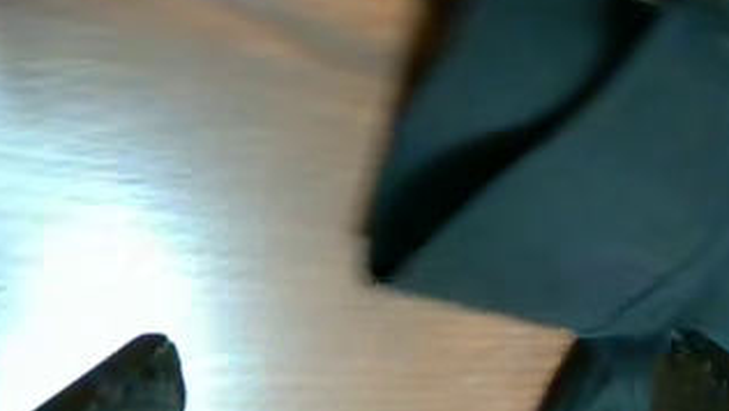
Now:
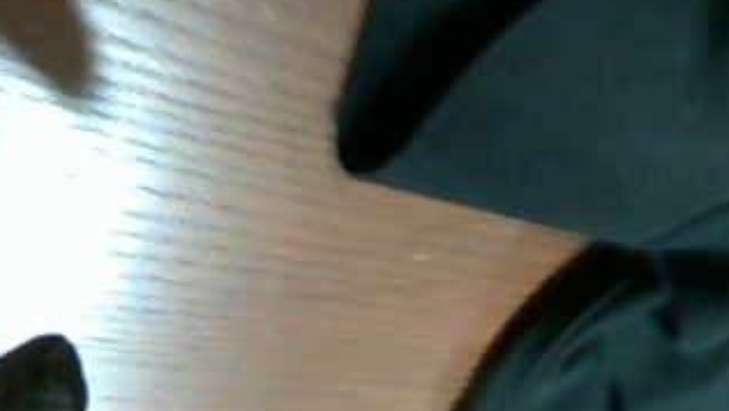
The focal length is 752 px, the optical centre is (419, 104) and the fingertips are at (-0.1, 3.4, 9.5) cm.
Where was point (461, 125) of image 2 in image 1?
[460, 243]
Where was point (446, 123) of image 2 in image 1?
[447, 243]
